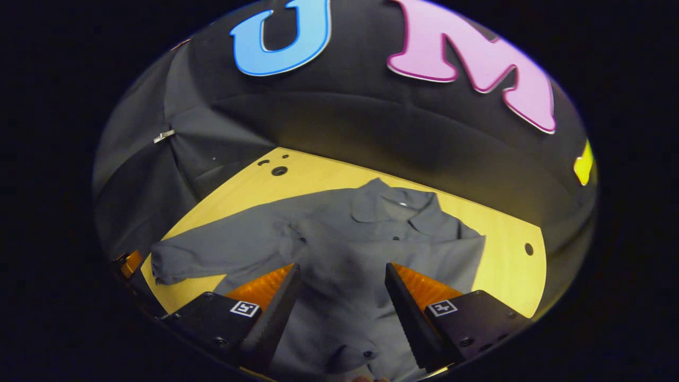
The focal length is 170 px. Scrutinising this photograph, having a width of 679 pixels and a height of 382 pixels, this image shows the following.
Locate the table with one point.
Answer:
(510, 233)

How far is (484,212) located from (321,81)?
588mm

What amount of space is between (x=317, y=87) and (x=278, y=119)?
203 mm

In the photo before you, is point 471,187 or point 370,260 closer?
point 370,260

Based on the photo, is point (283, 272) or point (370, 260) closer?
point (283, 272)

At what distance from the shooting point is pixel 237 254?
28.0 centimetres

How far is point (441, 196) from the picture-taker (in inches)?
17.00

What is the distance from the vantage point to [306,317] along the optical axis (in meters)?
0.20

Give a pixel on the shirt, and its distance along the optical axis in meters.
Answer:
(344, 239), 0.311 meters

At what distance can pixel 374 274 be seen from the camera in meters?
0.25

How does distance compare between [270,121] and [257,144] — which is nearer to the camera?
[270,121]

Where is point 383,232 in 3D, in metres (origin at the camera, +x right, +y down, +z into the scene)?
(0.089, 0.087, 0.342)

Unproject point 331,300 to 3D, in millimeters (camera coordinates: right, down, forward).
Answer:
(-14, 182, 216)

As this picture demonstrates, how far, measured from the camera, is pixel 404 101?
26.1 centimetres

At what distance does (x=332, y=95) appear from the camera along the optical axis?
0.31 m

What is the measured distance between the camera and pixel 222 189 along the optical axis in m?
0.46

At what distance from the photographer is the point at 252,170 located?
20.82 inches

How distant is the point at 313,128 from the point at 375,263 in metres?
0.41

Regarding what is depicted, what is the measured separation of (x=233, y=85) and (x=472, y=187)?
79.5 cm
